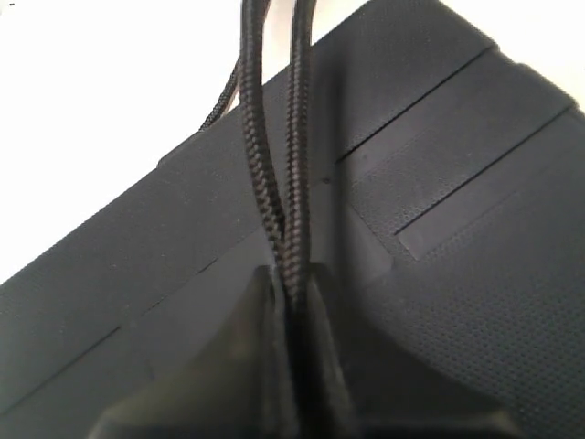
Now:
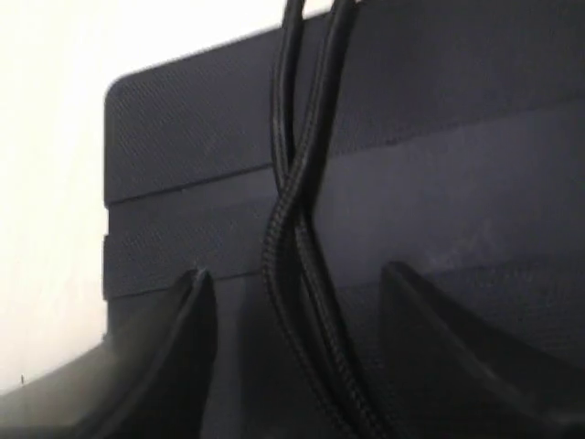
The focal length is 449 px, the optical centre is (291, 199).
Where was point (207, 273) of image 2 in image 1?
on the gripper
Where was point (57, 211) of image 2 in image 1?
out of view
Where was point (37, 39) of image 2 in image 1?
[22, 160]
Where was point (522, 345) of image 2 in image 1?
on the gripper
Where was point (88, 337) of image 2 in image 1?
out of view
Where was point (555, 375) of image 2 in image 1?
on the gripper
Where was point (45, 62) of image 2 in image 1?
[23, 184]
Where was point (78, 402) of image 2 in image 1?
on the gripper
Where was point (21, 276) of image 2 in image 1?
out of view
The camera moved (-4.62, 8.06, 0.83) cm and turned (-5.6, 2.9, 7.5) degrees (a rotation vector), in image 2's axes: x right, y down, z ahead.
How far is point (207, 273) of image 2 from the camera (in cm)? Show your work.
Same point in image 1: it moves with the camera, so can't triangulate
Depth by eye ≈ 11.6 cm
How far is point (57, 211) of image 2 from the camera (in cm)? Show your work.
Same point in image 1: out of view, so can't triangulate
Depth by eye ≈ 28.3 cm
